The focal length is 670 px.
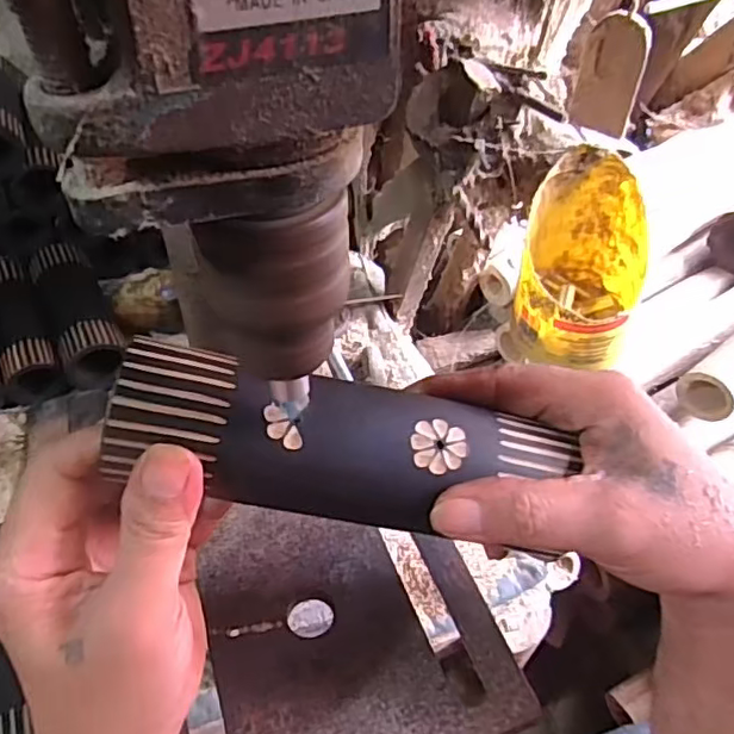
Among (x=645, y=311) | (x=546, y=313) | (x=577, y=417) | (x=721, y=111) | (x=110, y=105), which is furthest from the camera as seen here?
(x=721, y=111)

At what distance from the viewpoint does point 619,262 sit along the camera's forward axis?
20.95 inches

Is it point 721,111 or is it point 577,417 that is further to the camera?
point 721,111

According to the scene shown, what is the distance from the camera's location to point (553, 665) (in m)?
0.74

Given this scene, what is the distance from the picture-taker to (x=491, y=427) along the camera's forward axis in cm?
25.6

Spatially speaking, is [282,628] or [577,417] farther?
[282,628]

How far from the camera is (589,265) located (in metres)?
0.55

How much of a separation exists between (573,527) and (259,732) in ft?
0.53

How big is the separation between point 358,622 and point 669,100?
1139 millimetres

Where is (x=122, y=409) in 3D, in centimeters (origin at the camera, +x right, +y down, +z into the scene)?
(-8.1, 1.4, 22.1)

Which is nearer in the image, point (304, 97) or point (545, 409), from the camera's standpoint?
point (304, 97)

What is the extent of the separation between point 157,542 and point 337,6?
0.558 ft

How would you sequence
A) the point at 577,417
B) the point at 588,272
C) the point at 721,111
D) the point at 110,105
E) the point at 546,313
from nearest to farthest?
the point at 110,105 < the point at 577,417 < the point at 546,313 < the point at 588,272 < the point at 721,111

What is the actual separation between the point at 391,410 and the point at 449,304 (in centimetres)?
54.6

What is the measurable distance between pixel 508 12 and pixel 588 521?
49.9 cm

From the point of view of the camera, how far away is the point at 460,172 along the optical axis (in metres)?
0.50

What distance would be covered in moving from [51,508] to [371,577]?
0.16m

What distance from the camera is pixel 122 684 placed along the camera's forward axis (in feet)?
0.70

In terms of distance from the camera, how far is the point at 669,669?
28.7 centimetres

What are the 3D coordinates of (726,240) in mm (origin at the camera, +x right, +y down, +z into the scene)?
(404, -143, 755)

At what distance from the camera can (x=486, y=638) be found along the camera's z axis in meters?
0.31

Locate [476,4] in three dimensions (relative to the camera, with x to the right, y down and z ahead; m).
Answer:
(0.091, -0.302, 0.560)

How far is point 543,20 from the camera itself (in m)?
0.59
